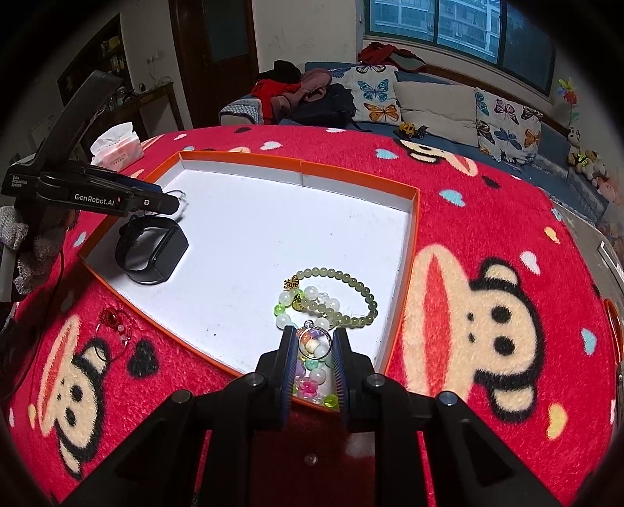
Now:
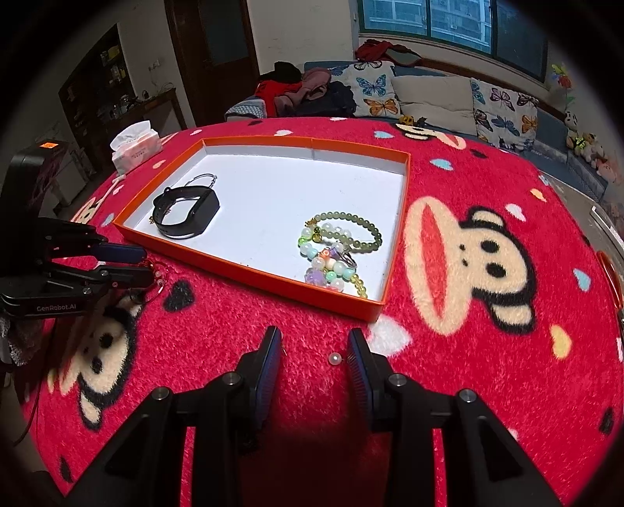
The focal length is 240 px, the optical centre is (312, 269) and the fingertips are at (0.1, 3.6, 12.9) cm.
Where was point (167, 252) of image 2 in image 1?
[128, 303]
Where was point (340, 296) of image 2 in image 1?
[314, 408]
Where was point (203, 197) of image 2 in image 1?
[168, 237]
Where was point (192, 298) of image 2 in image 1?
[156, 365]
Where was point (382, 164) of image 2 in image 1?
[384, 198]
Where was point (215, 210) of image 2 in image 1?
[183, 250]
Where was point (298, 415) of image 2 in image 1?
out of view
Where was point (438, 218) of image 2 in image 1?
[446, 276]
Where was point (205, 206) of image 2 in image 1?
[170, 248]
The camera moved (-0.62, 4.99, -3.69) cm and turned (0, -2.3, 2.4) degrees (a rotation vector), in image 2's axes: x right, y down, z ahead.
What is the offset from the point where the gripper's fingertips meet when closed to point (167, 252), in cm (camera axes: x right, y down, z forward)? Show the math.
Same point in image 1: (128, 303)
Lens distortion: too large to triangulate
Depth by eye ≈ 19.3 cm
Right of the camera ≈ -13.4 cm
Down from the camera ≈ -1.6 cm
Offset = (right, down, depth) - fingertips = (-13.4, -1.6, 19.3) - (0.1, 3.6, 12.9) = (-13.5, -5.2, 6.4) cm
Between the fingers? no
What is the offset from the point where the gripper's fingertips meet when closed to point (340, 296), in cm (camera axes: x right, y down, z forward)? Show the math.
Same point in image 1: (314, 408)
Lens distortion: too large to triangulate
Depth by eye ≈ 13.5 cm
Right of the camera = (x - centre x) · depth / focal length = (340 - 312) · 13.5 / 240 = 1.6 cm
Down from the camera = (y - centre y) · depth / focal length = (296 - 269) · 13.5 / 240 = 1.5 cm
Offset = (right, down, depth) - fingertips = (1.6, 1.5, 13.5) - (0.1, 3.6, 12.9) = (1.5, -2.1, 0.6) cm
Between the fingers? no
